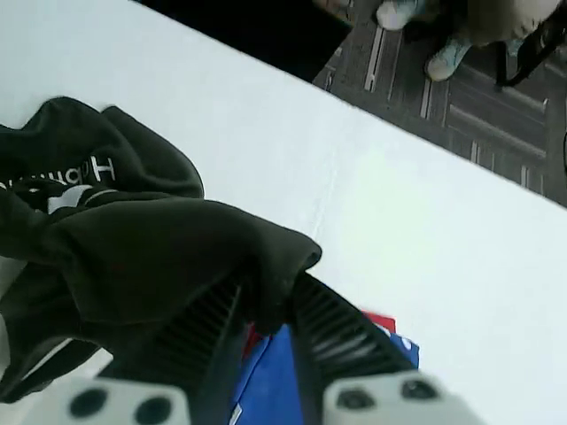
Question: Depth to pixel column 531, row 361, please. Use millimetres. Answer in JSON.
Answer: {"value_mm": 411}

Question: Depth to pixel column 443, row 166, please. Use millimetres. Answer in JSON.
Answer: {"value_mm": 450}

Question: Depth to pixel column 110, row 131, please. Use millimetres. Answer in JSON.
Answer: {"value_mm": 326}

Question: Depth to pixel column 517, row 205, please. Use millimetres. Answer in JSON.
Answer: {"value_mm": 467}

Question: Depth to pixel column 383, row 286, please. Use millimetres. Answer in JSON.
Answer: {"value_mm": 385}

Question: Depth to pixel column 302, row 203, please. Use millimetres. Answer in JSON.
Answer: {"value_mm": 385}

